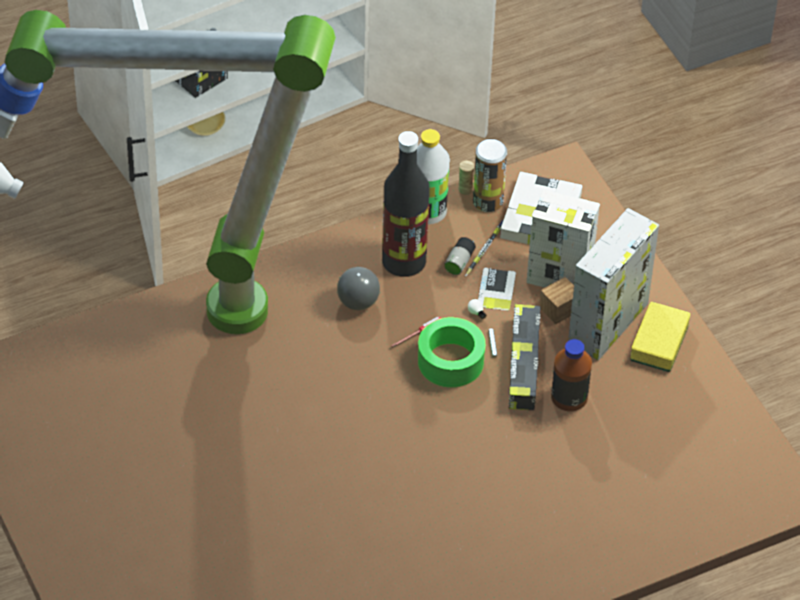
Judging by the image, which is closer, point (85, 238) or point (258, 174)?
point (258, 174)

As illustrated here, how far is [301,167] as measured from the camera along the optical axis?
19.818 feet

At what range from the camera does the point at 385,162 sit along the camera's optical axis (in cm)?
605.5

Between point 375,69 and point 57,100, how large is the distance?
67.4 cm

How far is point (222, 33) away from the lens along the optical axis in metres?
4.423

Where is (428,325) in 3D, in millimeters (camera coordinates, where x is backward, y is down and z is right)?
(-4816, 42, 47)

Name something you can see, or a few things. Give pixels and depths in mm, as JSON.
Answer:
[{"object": "ball", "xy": [358, 288], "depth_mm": 4843}, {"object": "can", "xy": [489, 175], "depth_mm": 4967}]

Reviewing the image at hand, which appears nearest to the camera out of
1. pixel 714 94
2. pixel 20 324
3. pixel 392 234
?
pixel 392 234

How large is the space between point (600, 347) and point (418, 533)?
46.6 cm

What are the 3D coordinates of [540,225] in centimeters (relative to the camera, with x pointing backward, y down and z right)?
(-482.4, -12.3, 23.1)

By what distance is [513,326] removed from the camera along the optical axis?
4.858m

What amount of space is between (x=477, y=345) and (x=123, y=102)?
131.4cm

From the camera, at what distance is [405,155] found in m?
4.750

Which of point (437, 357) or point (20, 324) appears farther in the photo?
point (20, 324)

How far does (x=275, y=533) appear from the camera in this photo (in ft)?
15.088

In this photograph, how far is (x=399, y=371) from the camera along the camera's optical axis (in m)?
4.814

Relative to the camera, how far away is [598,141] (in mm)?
6106

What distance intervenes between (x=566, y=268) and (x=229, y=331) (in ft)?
1.872
